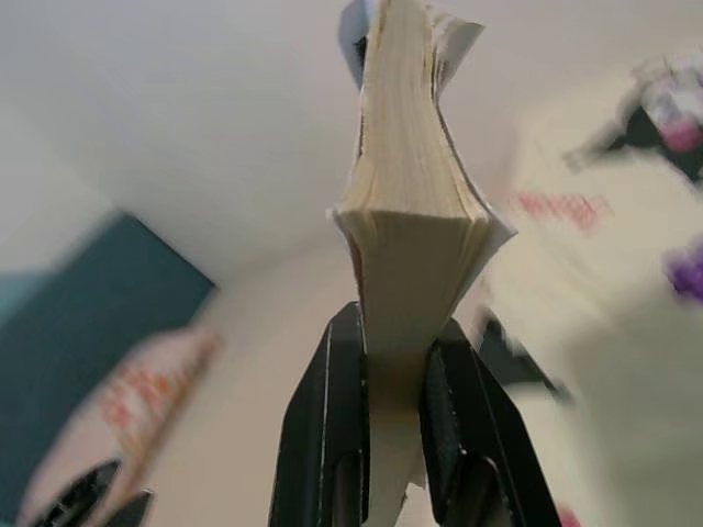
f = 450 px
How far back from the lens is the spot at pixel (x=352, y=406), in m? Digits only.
0.067
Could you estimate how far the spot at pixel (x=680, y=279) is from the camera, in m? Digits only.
0.425
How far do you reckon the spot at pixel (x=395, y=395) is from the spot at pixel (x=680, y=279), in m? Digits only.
0.462
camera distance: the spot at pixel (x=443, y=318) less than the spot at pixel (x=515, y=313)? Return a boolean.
True
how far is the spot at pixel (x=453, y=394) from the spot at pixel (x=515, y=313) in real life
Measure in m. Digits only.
0.487
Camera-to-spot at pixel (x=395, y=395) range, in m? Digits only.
0.083
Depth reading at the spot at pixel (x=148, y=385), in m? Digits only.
1.102
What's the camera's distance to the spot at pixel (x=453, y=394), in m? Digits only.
0.069
